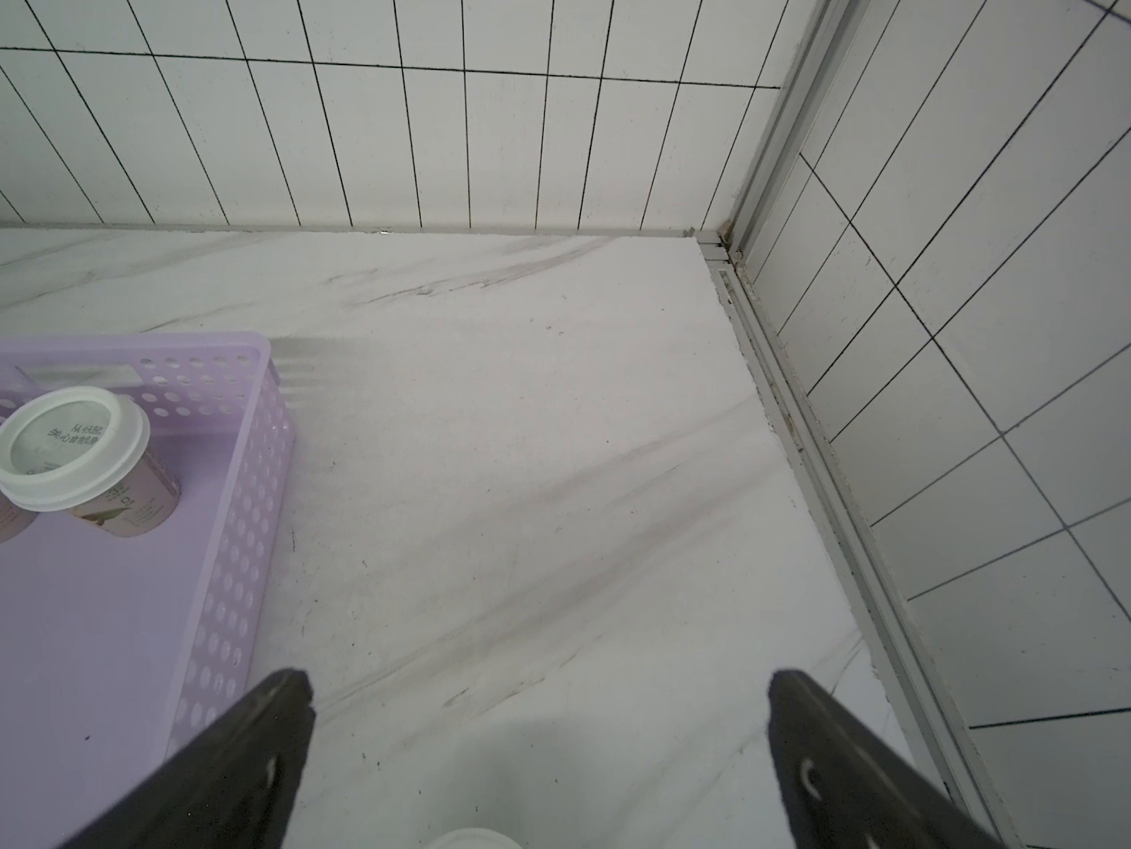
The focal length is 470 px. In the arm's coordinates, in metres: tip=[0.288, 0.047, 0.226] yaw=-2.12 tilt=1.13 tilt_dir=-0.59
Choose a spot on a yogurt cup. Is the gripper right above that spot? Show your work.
Yogurt cup: pixel (70, 458)
Going straight down, the gripper lands at: (509, 777)
Offset right in the image ~ -0.259 m
Offset up in the image ~ 0.131 m
Image right, in the arm's axes = (cos(yaw), sin(yaw)) = (cos(-2.12), sin(-2.12)) = (-0.522, -0.853)
Image up, in the arm's axes = (-sin(yaw), cos(yaw)) = (0.853, -0.522)
Move = offset right * image right + offset up * image up = -0.259 * (-0.522, -0.853) + 0.131 * (0.853, -0.522) = (0.247, 0.153) m
Target = tip + move = (0.288, 0.047) + (0.247, 0.153) = (0.535, 0.200) m
Distance to move = sqrt(0.247**2 + 0.153**2) = 0.291 m
Lined up (within 0.02 m)? 0.291 >= 0.02, so no
